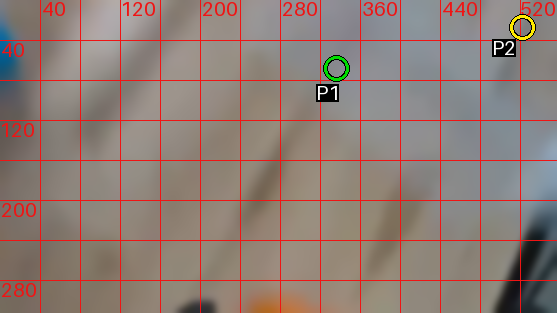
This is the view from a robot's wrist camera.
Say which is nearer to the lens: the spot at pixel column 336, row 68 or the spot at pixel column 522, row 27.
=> The nearer one is the spot at pixel column 336, row 68.
